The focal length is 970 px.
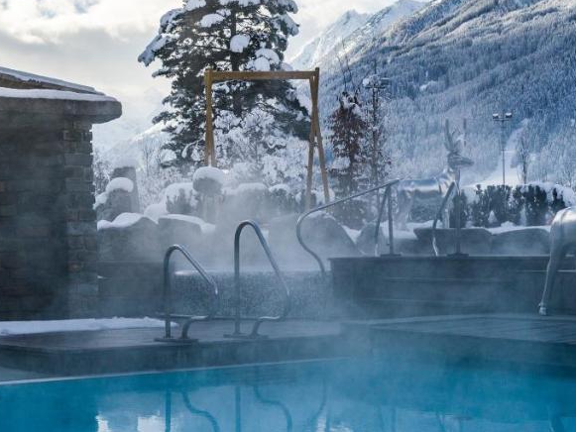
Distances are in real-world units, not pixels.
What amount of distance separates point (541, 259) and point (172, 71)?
2199 centimetres

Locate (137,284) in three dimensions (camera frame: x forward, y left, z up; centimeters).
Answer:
(1173, 183, -84)

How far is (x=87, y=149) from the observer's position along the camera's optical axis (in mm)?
10559

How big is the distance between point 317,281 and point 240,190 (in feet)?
24.2

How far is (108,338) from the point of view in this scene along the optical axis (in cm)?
871

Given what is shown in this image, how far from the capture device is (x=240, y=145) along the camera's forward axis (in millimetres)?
29868

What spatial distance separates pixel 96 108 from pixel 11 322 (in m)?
2.52

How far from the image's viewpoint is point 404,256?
1187cm

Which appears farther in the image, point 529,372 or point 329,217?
point 329,217

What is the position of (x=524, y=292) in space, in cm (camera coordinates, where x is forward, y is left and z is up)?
(1099, -252, -82)

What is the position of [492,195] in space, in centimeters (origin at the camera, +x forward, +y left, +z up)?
(2373, -474, 50)

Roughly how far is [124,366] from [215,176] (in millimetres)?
12431

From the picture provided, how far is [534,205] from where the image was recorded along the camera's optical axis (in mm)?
22699

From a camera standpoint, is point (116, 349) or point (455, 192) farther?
point (455, 192)

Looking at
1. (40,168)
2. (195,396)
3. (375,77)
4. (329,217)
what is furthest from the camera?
(375,77)

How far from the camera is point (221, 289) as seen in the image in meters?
12.6

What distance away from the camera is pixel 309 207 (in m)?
20.0

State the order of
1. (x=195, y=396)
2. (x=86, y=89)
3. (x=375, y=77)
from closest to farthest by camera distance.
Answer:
(x=195, y=396) → (x=86, y=89) → (x=375, y=77)

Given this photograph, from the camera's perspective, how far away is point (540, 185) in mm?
24485

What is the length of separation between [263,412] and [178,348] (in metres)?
1.61

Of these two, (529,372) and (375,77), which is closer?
(529,372)

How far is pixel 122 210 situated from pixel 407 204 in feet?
21.2

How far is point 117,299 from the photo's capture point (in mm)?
11589
